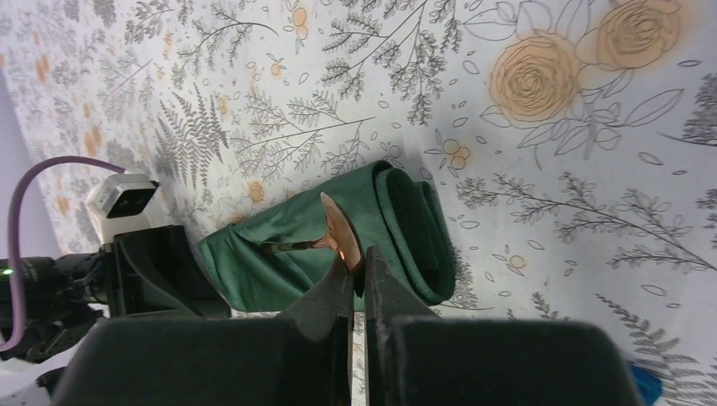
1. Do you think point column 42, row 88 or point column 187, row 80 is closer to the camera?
Point column 187, row 80 is in front.
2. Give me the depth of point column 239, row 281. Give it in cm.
Its depth is about 33.4 cm.
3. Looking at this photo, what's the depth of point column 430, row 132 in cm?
20.7 cm, roughly.
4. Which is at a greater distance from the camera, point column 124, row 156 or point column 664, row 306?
Point column 124, row 156 is further away.
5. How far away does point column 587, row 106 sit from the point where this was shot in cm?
Point column 587, row 106 sits about 15.9 cm away.
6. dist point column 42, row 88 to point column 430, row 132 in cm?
Straight line: 71.1 cm.
